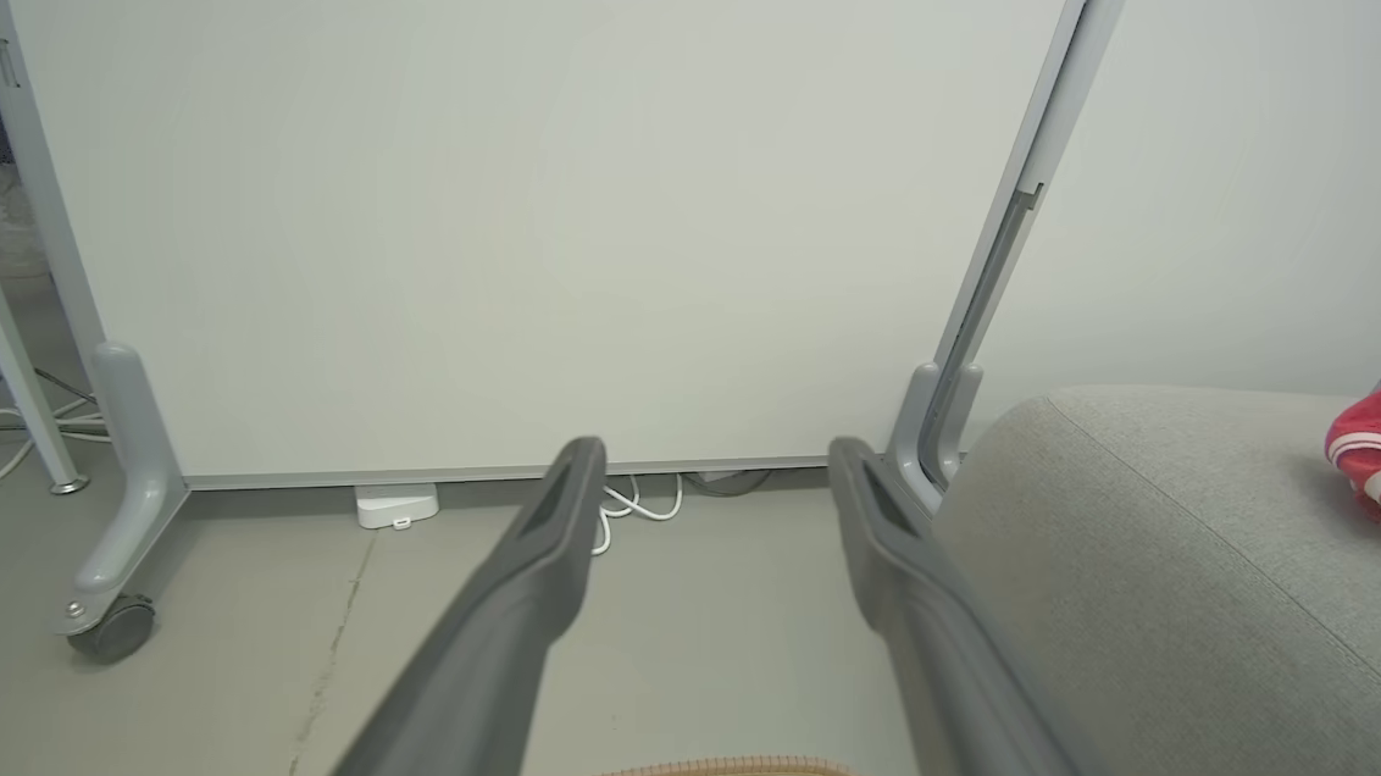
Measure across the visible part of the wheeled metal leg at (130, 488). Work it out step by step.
Real span ≈ 27.5 cm
Opposite edges: (104, 661), (147, 381)
Span in the image = √((147 - 104)² + (661 - 381)²) = 283 px
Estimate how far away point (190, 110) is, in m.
0.481
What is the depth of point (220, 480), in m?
0.660
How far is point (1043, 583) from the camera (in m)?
0.530
